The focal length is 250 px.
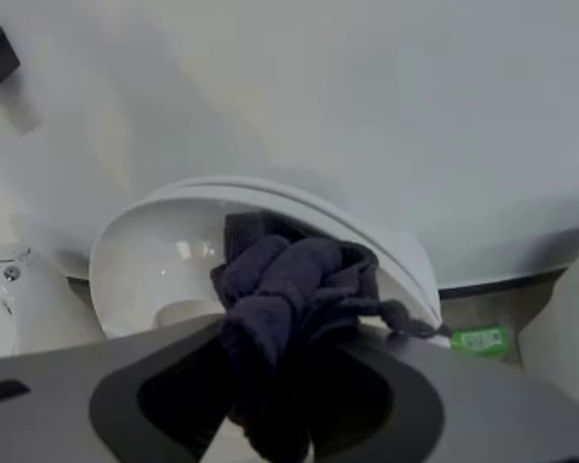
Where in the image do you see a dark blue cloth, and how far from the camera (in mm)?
[289,282], 93 mm

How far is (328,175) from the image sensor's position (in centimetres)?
47.3

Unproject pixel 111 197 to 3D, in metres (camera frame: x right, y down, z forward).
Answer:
(-0.474, -0.079, 0.580)

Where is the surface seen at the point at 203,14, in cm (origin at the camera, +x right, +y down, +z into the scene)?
(-11.6, -29.9, 26.0)

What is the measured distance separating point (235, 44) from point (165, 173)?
31.8cm

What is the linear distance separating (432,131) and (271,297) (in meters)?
0.427

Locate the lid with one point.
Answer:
(148,249)

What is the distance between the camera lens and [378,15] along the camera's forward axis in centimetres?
25.4

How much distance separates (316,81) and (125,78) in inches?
12.97

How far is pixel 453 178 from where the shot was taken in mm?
452

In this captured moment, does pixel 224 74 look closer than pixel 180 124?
Yes

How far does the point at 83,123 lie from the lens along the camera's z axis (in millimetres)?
405

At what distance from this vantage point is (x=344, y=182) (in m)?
0.483

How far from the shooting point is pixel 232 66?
0.321 metres

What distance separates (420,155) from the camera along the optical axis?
0.419 meters

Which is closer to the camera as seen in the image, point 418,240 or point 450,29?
point 450,29

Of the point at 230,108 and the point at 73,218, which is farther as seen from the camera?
the point at 73,218

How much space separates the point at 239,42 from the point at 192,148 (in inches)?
8.67

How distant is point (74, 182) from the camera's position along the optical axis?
0.548 metres
